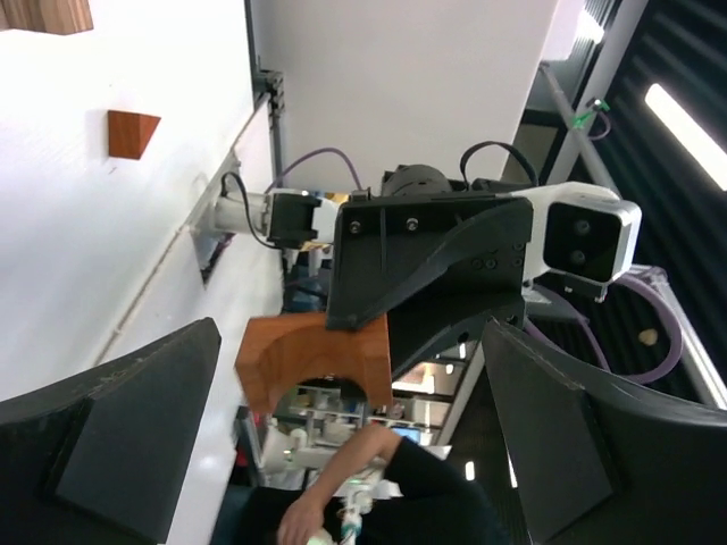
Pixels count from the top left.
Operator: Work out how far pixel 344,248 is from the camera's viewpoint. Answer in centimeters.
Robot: approx. 22.3 cm
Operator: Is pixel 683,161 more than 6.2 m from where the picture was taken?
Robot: no
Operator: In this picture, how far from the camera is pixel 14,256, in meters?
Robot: approx. 0.315 m
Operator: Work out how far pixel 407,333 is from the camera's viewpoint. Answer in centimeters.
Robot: approx. 22.6 cm
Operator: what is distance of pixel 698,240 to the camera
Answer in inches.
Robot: approx. 110.5 in
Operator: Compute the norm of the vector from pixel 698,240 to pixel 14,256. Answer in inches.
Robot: approx. 135.2 in
